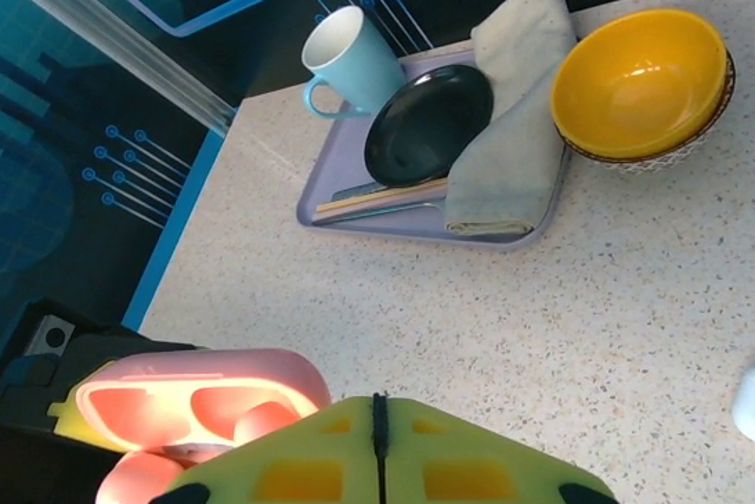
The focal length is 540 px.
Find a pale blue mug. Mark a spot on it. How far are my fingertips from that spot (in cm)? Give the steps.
Where the fingertips would meet: pixel (381, 425), depth ≈ 9.3 cm
Pale blue mug: pixel (349, 58), depth ≈ 55.4 cm
Forward = object depth − fingertip depth = 55.4 − 9.3 = 46.1 cm
Right of the fingertips ≈ -2.7 cm
Down from the fingertips ≈ -20.4 cm
Distance = √(forward² + right² + down²) = √(46.1² + (-2.7)² + (-20.4)²) = 50.5 cm
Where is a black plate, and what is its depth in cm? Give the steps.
Position in the image: (441, 108)
Edge pixels: (380, 182), (475, 68)
Size in the image = √((475 − 380)² + (182 − 68)²) = 148 px
True size ≈ 14.8 cm
Distance from the camera = focal length × true size ÷ size in the image = 540 × 14.8 ÷ 148 = 54.0 cm
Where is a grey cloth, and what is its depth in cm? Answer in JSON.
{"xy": [502, 180], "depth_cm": 44.2}
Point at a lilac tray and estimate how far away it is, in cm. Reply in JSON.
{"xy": [339, 169], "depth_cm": 62.8}
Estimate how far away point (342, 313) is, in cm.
52.9
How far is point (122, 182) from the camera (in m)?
0.807
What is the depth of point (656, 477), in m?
0.317
